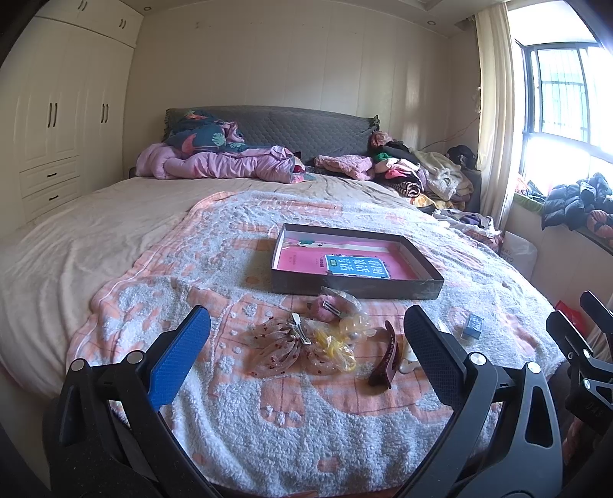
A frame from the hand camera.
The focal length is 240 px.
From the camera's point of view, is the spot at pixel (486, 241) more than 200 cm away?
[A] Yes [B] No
[B] No
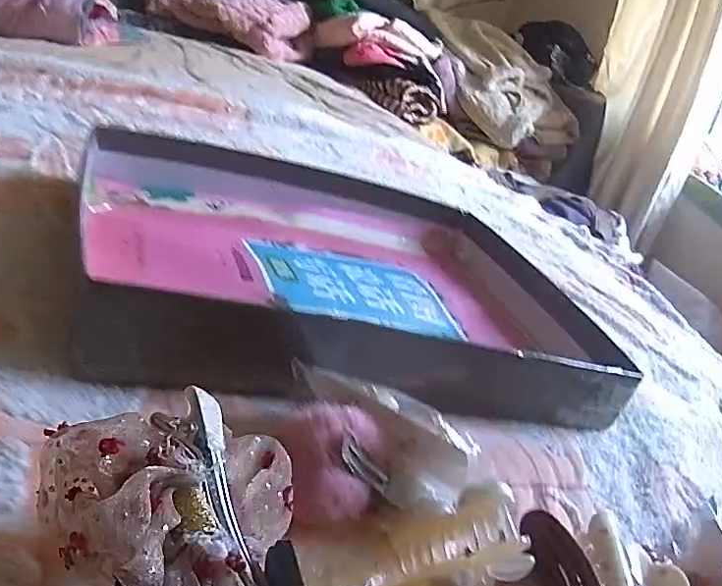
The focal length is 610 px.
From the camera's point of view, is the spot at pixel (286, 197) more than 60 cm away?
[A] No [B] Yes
[A] No
